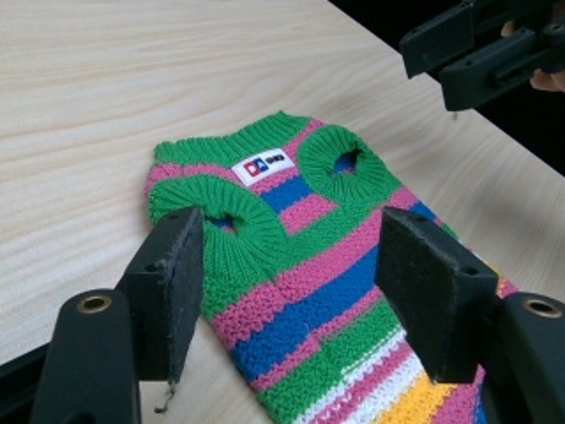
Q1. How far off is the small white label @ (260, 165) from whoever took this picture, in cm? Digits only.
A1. 20.6

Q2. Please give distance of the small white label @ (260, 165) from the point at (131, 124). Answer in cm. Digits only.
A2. 7.4

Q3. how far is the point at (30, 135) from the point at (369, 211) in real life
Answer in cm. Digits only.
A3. 17.8

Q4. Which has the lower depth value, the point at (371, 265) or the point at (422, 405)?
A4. point at (422, 405)

